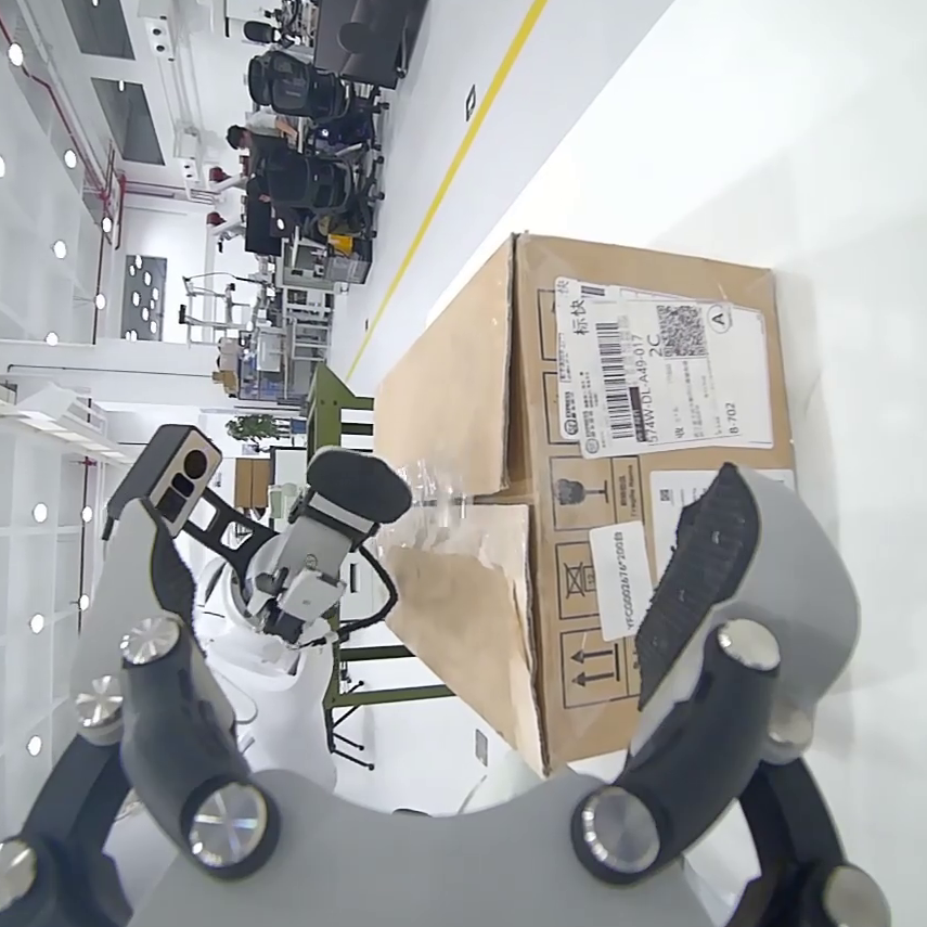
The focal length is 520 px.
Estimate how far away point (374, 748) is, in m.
3.764
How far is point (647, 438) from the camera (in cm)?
24.1
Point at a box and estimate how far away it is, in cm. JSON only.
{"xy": [672, 374], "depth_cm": 24.9}
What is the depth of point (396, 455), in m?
0.450
